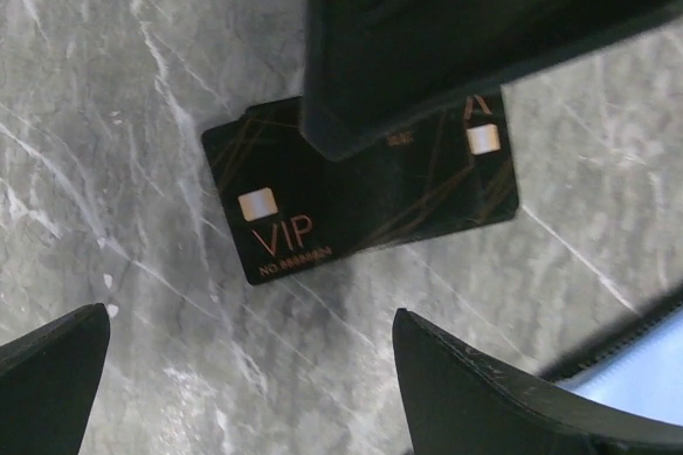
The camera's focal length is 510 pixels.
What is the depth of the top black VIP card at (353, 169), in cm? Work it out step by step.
Physical span ≈ 9.9 cm
Endpoints: (223, 203), (507, 130)
Apparent span = √((507 − 223)² + (203 − 130)²) = 293 px
Distance = focal length × physical span / apparent span = 510 × 9.9 / 293 = 17.2 cm
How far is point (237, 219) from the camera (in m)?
0.168
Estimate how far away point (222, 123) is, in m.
0.168
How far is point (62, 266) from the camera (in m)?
0.172
